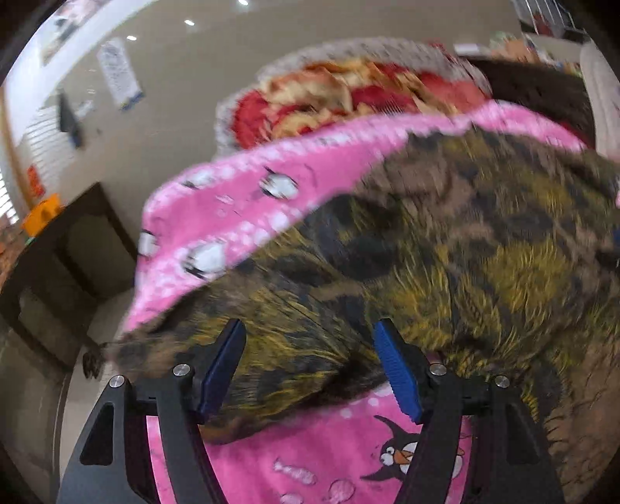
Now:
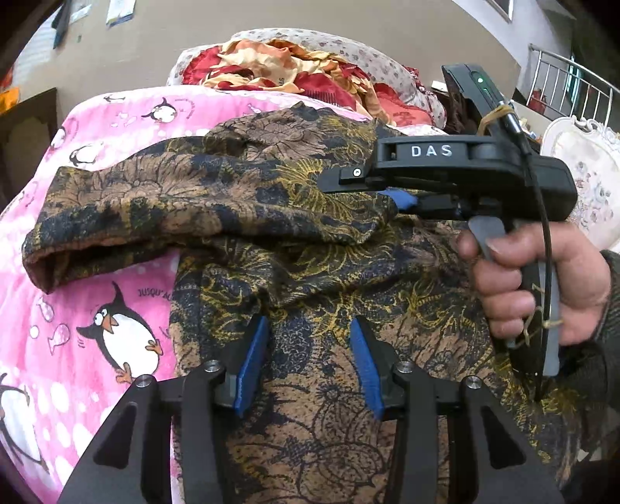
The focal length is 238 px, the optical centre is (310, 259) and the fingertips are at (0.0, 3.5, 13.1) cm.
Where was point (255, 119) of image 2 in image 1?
[386, 167]
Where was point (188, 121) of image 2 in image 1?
[318, 189]
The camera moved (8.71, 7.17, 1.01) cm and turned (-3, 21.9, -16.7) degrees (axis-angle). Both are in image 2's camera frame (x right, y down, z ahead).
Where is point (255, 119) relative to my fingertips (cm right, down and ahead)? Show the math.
Same point in image 1: (386, 167)
Lens distortion: too large to triangulate
Depth by eye ≈ 25.5 cm
Right of the camera ≈ -6.8 cm
Down from the camera ≈ -17.5 cm
Offset = (right, down, depth) − fingertips = (-6.8, -17.5, 25.5) − (0.0, 3.5, 13.1) = (-6.8, -21.0, 12.4) cm
Is that point where the fingertips would close? no
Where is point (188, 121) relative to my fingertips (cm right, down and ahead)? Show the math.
Same point in image 1: (318, 189)
Lens distortion: too large to triangulate
Depth by eye ≈ 22.6 cm
Right of the camera ≈ -14.8 cm
Down from the camera ≈ -16.8 cm
Offset = (right, down, depth) − fingertips = (-14.8, -16.8, 22.6) − (0.0, 3.5, 13.1) = (-14.8, -20.3, 9.5) cm
Is that point where the fingertips would close? no
